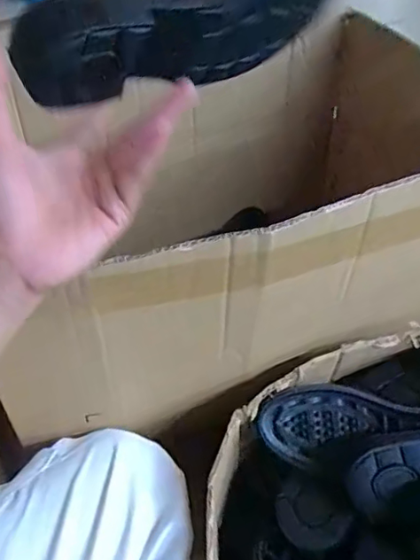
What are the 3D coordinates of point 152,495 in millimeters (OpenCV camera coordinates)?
(-57, 210, 536)

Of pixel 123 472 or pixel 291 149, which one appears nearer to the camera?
pixel 123 472

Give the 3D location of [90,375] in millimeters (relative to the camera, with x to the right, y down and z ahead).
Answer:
(-120, 95, 542)

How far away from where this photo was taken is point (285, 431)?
58.6 cm

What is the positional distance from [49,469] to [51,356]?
0.123 m

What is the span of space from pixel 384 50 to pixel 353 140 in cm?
15.6

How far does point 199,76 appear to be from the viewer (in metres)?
0.415

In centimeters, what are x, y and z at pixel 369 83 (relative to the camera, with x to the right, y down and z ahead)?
(23.9, -29.8, 83.8)

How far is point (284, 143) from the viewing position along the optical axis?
0.900 m

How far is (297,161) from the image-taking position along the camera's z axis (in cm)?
93.4

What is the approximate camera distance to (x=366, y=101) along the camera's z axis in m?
0.862

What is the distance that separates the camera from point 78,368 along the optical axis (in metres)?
0.527

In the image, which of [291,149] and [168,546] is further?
[291,149]

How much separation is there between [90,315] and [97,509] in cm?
18.1

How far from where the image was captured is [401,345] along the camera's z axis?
0.619 metres

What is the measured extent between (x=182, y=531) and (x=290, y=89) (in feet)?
2.006

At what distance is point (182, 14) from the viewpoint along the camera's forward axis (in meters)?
0.346

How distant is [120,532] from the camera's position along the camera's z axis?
50.2 cm

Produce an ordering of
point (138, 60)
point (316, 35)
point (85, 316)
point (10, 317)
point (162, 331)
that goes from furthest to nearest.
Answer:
point (316, 35) → point (162, 331) → point (85, 316) → point (138, 60) → point (10, 317)

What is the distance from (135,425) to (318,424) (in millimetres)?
204

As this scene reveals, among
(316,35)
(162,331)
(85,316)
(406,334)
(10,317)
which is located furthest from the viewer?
(316,35)

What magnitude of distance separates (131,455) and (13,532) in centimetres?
13.0

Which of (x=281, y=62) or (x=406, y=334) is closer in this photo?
(x=406, y=334)
